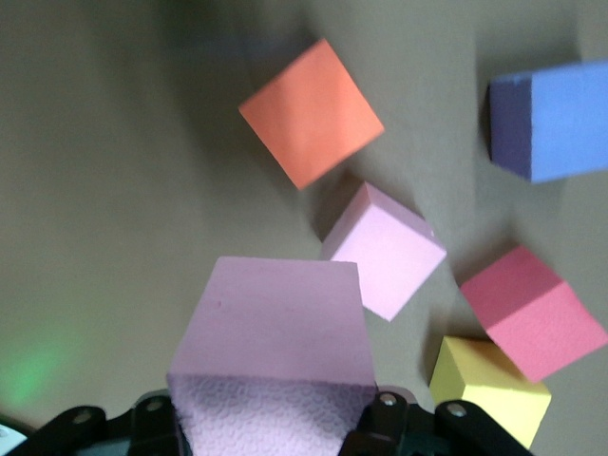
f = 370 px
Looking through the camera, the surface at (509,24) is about 23.7 centimeters away.
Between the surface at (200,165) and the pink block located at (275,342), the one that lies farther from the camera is the surface at (200,165).
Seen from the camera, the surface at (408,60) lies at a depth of 24.8 centimeters.
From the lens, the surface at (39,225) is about 31.1 centimeters away.
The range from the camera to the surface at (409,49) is 24.6 centimeters.
